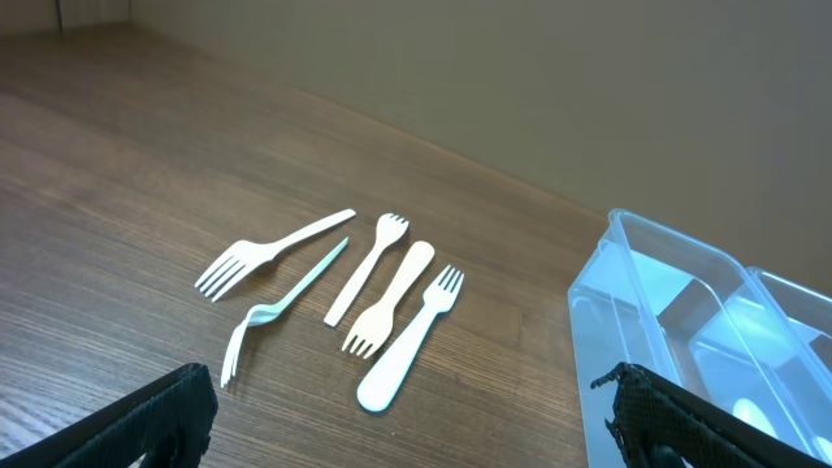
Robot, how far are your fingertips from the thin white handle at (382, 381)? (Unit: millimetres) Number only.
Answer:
196
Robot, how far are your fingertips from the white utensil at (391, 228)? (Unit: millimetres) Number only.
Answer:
318
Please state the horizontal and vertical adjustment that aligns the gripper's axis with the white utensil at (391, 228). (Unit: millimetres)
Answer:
left 24 / down 102
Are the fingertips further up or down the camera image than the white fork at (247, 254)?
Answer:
down
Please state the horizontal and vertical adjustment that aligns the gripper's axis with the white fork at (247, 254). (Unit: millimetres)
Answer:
left 126 / down 79
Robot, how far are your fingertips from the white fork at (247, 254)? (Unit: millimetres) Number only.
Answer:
254
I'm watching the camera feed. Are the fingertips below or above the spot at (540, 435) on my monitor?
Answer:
above
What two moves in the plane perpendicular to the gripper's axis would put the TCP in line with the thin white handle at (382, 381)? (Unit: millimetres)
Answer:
left 22 / down 138
